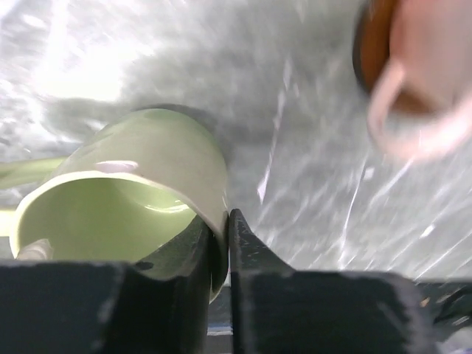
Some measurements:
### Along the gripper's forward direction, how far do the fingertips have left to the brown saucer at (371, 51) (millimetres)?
roughly 88mm

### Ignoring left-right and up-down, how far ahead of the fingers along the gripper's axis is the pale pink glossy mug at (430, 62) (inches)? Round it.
roughly 2in

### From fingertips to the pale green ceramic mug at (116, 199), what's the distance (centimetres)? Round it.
roughly 8cm

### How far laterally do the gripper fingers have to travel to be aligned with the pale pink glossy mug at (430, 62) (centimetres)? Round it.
right: 10cm

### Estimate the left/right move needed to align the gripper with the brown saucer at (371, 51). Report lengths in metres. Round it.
right: 0.09m

